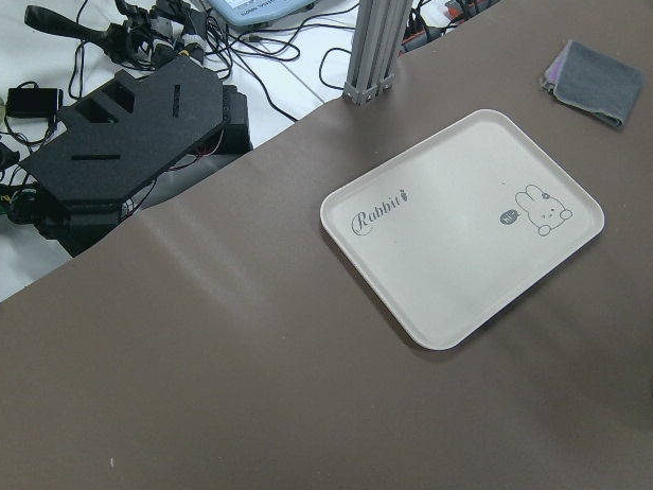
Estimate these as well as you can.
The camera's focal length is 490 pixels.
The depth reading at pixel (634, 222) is 24.3in.
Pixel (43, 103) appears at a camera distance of 29.1in.
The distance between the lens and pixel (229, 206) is 22.5in.
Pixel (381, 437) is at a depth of 18.5in.
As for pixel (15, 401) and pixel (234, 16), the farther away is pixel (234, 16).
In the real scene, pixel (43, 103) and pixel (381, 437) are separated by 26.5in, point to point.
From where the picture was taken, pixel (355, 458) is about 18.1in away.
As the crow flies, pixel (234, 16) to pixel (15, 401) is 25.8in.
